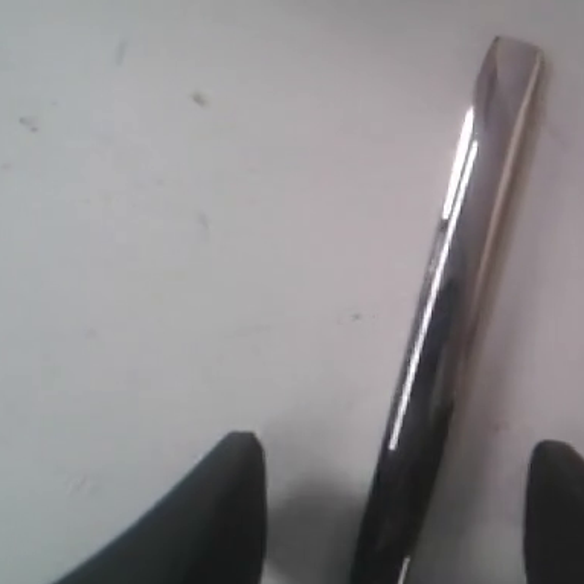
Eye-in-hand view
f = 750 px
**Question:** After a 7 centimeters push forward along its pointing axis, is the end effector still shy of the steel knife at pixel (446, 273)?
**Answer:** no

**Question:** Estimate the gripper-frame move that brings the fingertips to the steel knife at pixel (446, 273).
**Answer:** 0.8 centimeters to the right, 3.4 centimeters up, 2.9 centimeters forward

